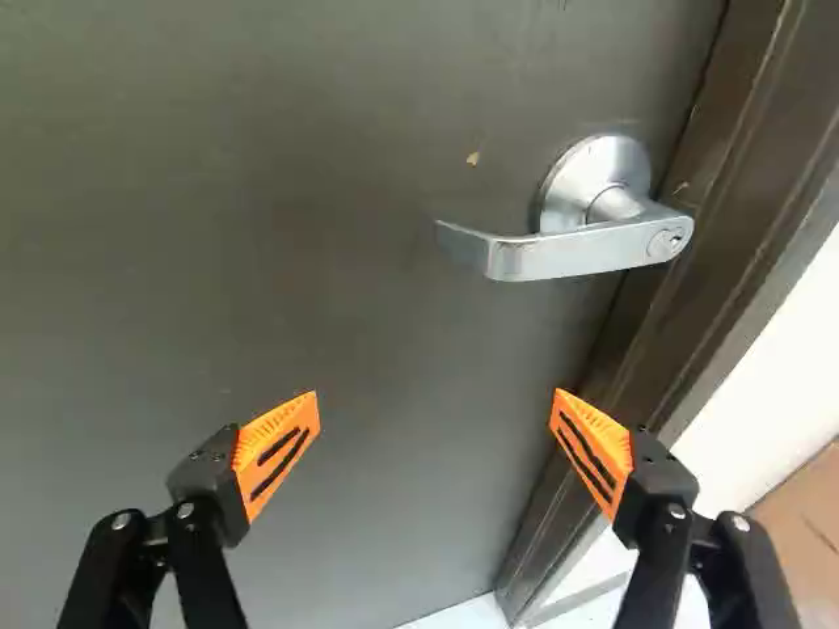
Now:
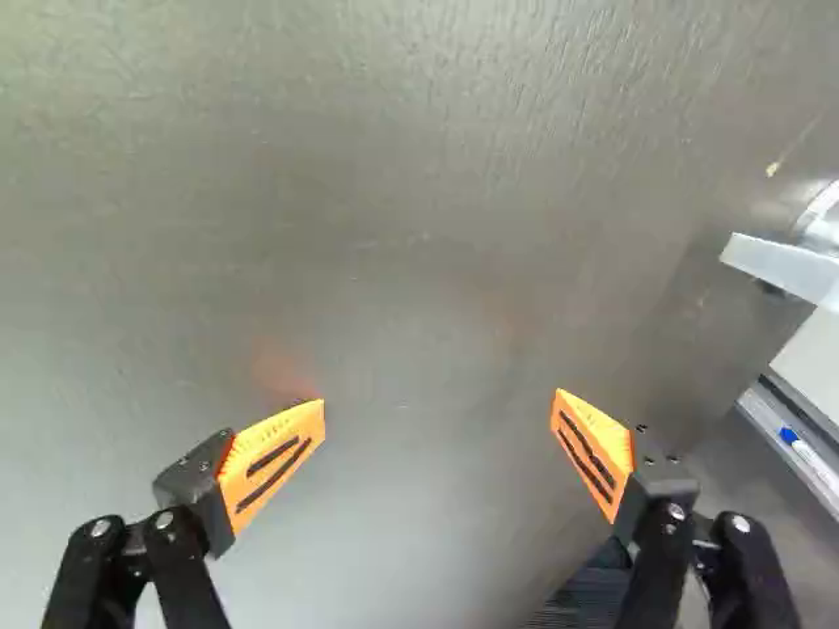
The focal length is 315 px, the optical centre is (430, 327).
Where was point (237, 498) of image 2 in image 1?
moved
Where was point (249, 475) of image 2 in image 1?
moved
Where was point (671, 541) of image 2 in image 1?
on the gripper
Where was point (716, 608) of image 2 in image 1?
on the gripper
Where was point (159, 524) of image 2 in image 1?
on the gripper
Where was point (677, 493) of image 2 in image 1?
on the gripper
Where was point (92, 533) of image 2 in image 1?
on the gripper
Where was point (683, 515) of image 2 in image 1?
on the gripper
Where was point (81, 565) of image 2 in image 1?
on the gripper
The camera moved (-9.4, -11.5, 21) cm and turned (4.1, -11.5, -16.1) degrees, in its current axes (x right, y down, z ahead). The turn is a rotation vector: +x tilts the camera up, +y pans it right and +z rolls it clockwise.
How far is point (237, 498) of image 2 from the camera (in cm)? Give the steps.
Match in image 1: it moved, so can't triangulate
Depth by eye ≈ 11.8 cm
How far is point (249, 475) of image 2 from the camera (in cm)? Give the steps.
Match in image 1: it moved, so can't triangulate
Depth by eye ≈ 12.5 cm
